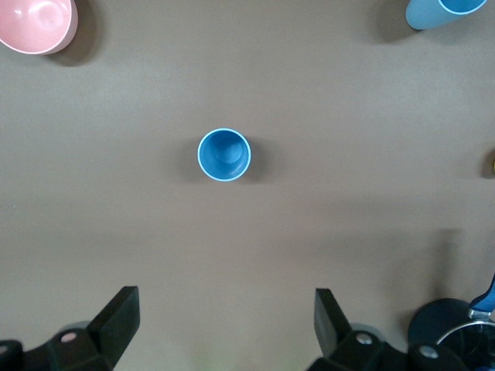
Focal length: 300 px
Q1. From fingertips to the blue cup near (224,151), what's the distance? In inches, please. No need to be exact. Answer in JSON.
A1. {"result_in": 16}

